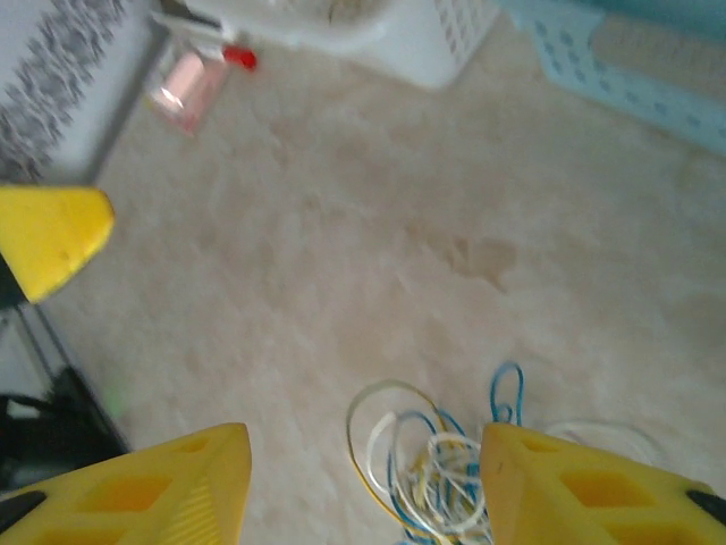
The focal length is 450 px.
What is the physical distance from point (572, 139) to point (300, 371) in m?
0.223

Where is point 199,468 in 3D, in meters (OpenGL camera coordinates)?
(-0.026, -0.030, -0.070)

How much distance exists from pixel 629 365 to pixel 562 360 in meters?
0.029

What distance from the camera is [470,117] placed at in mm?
286

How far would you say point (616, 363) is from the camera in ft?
0.682

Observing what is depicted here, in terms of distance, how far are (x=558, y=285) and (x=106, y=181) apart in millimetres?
547

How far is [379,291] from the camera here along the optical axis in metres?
0.290

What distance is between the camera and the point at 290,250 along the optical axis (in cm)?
34.4

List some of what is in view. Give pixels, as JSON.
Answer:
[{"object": "cables", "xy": [437, 466]}]

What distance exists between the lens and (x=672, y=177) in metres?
0.214

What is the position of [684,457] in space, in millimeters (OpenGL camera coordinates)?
(135, -76, -186)

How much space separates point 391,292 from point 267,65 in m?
0.275

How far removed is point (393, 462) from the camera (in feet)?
0.839

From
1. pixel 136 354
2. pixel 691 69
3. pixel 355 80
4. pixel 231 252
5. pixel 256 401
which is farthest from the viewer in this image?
pixel 136 354

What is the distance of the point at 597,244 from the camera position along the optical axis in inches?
8.88

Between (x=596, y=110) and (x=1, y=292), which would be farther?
(x=596, y=110)

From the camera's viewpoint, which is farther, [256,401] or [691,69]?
[256,401]

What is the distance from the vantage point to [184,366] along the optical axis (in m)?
0.379
